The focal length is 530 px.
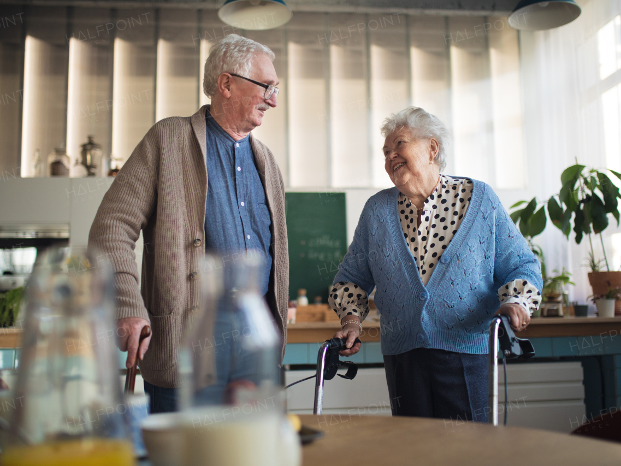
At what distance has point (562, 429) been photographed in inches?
120

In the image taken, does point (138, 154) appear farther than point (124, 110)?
No

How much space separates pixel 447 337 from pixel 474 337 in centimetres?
9

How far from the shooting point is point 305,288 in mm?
5301

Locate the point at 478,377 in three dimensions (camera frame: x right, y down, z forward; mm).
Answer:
(494, 426, 1558)

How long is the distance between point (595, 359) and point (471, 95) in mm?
3531

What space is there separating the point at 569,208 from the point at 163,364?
3264 millimetres

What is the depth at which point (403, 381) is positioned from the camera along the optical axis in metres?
1.59

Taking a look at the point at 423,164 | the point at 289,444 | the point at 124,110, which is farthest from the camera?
the point at 124,110

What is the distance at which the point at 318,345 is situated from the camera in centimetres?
288

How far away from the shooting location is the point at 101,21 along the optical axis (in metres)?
5.80

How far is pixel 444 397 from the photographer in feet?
5.00

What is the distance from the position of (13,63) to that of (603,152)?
5.84 metres

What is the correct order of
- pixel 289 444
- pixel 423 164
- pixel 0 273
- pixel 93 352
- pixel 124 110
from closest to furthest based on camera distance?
pixel 93 352, pixel 289 444, pixel 423 164, pixel 0 273, pixel 124 110

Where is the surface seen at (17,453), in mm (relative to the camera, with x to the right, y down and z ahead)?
(-232, 174, 420)

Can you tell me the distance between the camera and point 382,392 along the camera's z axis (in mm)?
2867

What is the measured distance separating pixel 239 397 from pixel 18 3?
262 inches

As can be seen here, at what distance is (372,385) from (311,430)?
2.19 metres

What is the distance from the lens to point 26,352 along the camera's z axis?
1.49 feet

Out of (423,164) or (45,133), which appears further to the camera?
(45,133)

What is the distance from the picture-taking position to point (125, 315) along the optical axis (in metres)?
1.09

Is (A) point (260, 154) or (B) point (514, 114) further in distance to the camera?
(B) point (514, 114)

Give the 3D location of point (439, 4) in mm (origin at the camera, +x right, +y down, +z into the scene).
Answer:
(1424, -2522, 5846)
